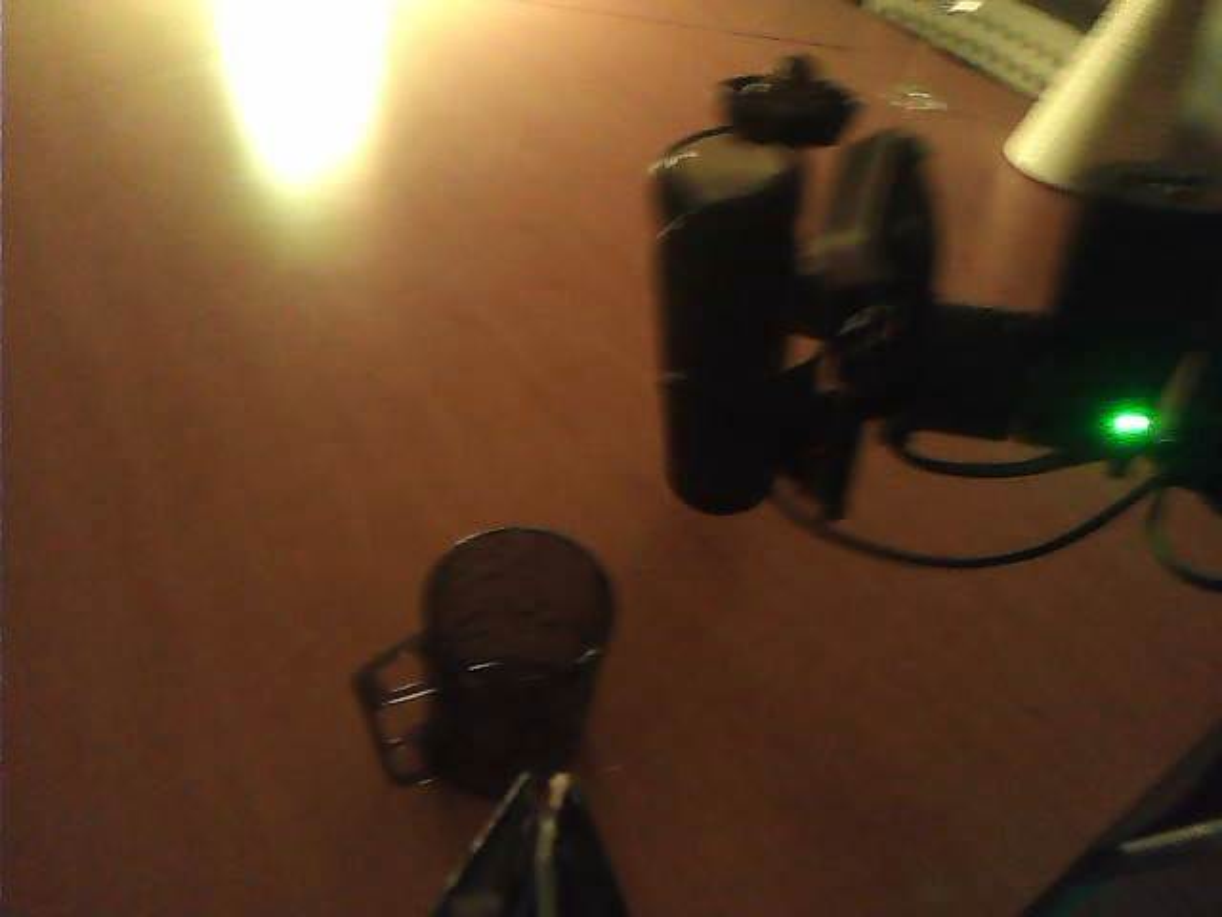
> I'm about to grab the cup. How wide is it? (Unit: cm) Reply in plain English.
Edge to edge, the cup spans 7.8 cm.
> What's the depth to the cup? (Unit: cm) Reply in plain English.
In this image, the depth of the cup is roughly 38.7 cm.
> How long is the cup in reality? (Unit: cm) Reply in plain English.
The span of the cup along its longest direction is 11.7 cm.
